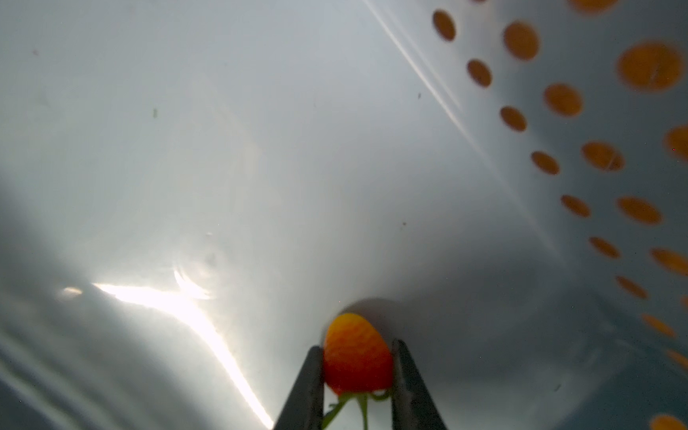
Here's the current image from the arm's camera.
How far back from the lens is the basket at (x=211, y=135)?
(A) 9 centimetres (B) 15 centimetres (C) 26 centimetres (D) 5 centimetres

A

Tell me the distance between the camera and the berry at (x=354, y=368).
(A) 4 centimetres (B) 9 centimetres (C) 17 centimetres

B

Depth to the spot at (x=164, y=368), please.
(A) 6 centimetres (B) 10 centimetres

B

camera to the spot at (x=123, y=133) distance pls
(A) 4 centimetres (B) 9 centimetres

B

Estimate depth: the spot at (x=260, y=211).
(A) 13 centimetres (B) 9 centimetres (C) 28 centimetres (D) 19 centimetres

B

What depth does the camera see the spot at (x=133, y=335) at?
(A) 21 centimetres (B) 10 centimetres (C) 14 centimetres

B

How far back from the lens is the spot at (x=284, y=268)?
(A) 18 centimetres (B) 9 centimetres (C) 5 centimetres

B

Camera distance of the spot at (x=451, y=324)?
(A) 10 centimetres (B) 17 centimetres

A

